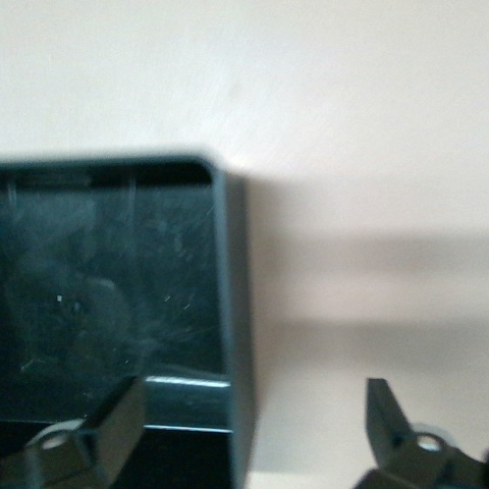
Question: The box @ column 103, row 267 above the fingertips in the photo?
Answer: yes

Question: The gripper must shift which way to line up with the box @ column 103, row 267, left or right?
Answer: left

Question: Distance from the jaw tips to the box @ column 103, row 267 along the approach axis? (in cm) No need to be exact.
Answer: 15 cm

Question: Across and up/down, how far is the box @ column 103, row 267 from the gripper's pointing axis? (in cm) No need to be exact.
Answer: 13 cm left, 3 cm up

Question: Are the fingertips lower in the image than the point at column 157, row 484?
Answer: no

